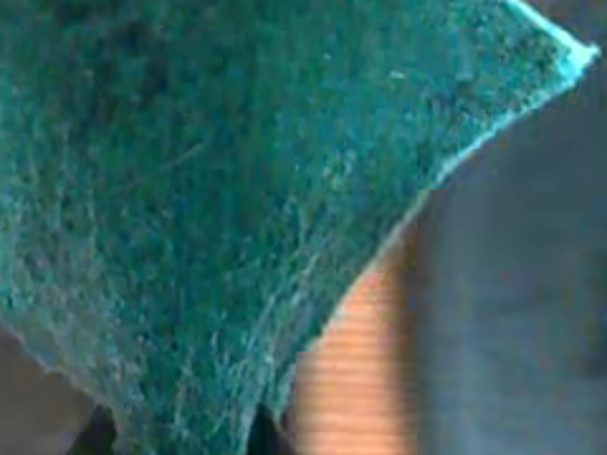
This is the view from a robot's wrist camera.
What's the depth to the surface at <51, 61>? 7.7 cm.
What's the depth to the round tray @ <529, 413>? 27.2 cm.
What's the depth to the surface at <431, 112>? 8.4 cm.
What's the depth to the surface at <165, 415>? 7.8 cm.
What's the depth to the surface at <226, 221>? 7.7 cm.
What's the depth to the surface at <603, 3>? 30.4 cm.
